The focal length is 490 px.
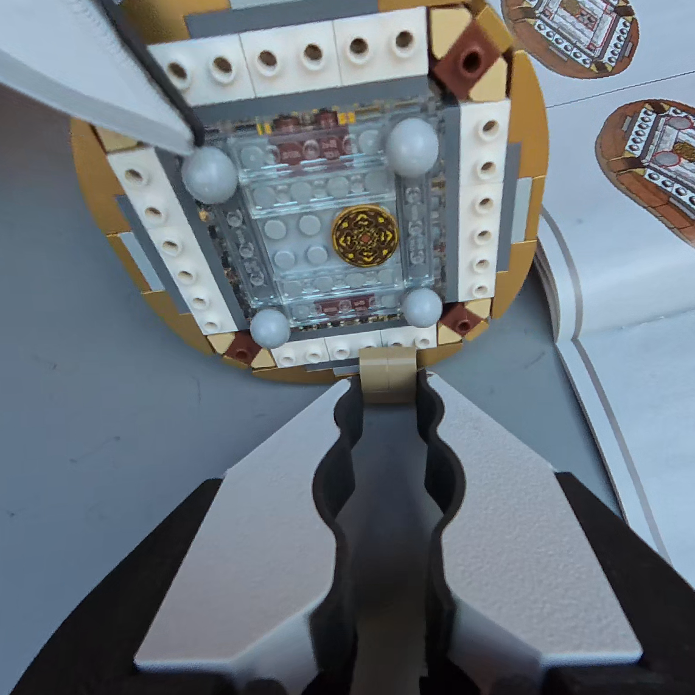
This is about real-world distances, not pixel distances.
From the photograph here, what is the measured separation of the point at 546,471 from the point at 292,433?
2.13 inches

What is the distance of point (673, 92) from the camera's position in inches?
7.24

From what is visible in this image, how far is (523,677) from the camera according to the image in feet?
0.17

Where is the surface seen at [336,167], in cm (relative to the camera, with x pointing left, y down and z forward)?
(0.1, -3.8, 11.8)

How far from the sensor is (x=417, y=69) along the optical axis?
0.345ft

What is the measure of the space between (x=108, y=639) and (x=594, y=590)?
0.07 metres

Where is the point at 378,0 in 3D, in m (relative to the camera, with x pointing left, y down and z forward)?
(-0.007, -0.061, 0.099)

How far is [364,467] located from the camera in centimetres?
14.5

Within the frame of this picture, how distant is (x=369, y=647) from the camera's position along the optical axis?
123 millimetres

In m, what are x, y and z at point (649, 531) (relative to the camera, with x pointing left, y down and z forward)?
(-0.086, 0.052, 0.123)

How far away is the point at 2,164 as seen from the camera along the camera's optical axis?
0.22 meters

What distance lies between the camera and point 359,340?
0.473ft

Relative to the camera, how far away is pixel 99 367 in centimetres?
17.4

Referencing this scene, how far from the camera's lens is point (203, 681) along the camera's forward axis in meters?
0.06
